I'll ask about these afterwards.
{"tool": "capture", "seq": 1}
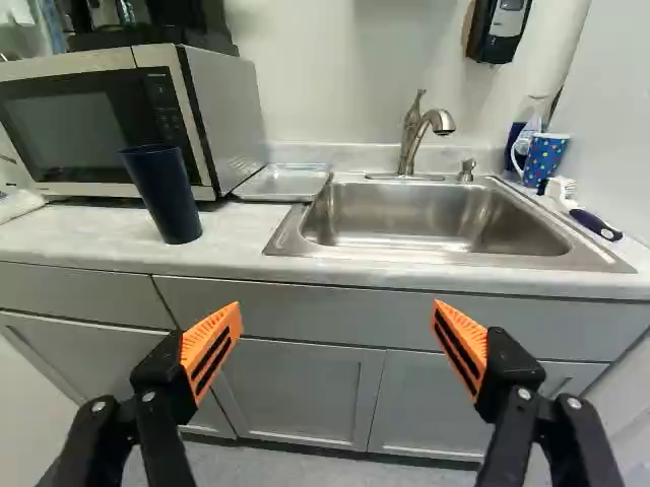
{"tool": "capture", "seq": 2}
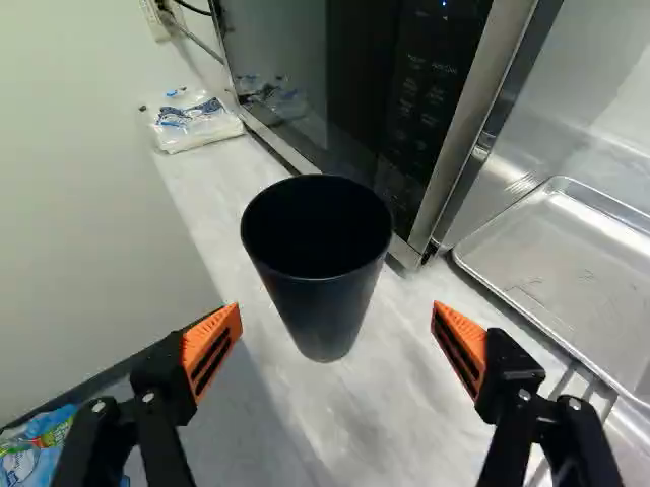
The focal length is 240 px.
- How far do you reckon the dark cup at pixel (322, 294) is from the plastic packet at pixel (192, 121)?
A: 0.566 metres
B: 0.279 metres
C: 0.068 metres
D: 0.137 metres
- A
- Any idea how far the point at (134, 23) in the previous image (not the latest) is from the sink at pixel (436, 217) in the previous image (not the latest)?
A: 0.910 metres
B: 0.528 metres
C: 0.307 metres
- A
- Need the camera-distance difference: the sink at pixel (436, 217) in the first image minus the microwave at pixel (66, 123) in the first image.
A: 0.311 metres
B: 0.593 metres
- A
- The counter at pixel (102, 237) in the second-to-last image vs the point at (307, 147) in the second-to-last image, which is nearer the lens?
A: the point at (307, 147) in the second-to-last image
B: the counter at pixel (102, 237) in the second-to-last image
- B
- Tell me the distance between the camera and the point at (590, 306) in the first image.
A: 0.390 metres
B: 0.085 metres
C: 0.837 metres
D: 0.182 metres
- A
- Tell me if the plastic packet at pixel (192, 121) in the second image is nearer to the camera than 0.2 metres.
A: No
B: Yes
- A
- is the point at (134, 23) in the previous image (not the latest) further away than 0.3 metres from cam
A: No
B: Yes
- B
